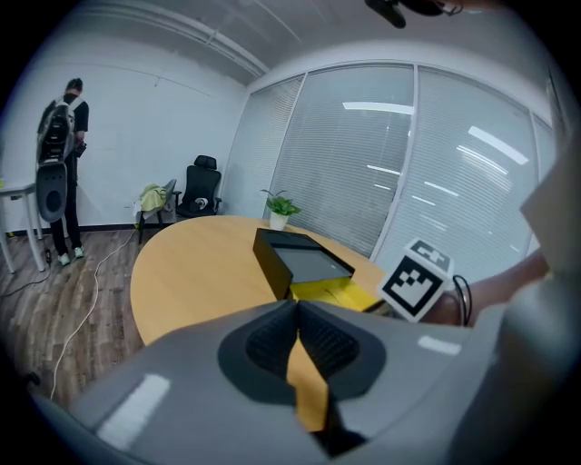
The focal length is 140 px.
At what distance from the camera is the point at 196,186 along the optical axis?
66.85 inches

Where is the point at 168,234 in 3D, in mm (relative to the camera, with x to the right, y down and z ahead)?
(-392, 8, 345)

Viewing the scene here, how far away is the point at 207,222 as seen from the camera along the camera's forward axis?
550mm

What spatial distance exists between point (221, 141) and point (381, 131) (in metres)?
2.127

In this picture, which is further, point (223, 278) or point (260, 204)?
point (260, 204)

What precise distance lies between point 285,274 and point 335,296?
0.530 feet

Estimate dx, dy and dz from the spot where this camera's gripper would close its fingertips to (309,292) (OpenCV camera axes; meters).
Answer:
(0.030, 0.087, 0.190)

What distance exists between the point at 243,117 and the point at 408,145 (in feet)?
7.014

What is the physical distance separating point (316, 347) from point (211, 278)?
0.869 feet

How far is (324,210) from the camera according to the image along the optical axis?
40.44 inches

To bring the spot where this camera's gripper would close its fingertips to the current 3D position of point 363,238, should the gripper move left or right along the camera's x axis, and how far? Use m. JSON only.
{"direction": "right", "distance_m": 0.472}

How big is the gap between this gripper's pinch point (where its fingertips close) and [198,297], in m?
0.209

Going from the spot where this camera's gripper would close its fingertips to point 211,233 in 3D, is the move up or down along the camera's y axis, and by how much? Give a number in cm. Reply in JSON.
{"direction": "up", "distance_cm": 4.8}

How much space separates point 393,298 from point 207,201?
7.299ft

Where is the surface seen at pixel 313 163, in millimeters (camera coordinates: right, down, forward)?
(172, -574, 1055)

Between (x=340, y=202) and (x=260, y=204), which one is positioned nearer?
(x=340, y=202)

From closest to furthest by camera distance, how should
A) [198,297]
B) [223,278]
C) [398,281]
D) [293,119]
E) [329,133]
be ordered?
[398,281]
[198,297]
[223,278]
[329,133]
[293,119]

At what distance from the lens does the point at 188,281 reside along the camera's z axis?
0.226 m

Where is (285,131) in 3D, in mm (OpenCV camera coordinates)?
(-74, -1019, 1195)

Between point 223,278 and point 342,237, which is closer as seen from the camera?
point 223,278

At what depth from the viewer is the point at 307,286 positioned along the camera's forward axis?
274mm

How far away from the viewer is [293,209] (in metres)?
0.727

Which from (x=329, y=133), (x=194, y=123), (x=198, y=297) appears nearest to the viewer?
(x=198, y=297)

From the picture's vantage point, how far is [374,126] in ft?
2.473

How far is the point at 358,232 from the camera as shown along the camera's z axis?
35.04 inches

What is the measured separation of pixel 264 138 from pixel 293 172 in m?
0.666

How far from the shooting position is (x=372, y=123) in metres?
0.756
